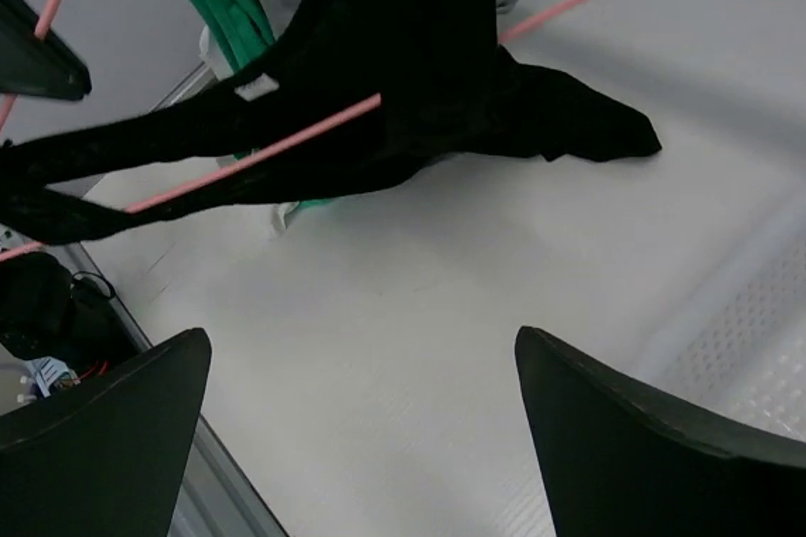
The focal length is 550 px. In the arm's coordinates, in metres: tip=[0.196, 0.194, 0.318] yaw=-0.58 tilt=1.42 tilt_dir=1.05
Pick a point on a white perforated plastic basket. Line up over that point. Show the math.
White perforated plastic basket: at (736, 353)
Where the gripper would land: (510, 500)
Gap right in the picture ≈ 0.162 m
Gap up in the picture ≈ 0.076 m
Picture right, in the arm's axes = (cos(yaw), sin(yaw)) = (cos(-0.58), sin(-0.58)) = (0.836, -0.548)
Picture up, in the arm's axes = (-sin(yaw), cos(yaw)) = (0.548, 0.836)
Move = gap right · picture right + gap up · picture up = 0.162 · (0.836, -0.548) + 0.076 · (0.548, 0.836) = (0.177, -0.025) m
New position = tip + move = (0.196, 0.194) + (0.177, -0.025) = (0.373, 0.169) m
Distance to move = √(0.177² + (-0.025)²) = 0.179 m
Lined up before moving (within 0.02 m)? 0.179 ≥ 0.02, so no
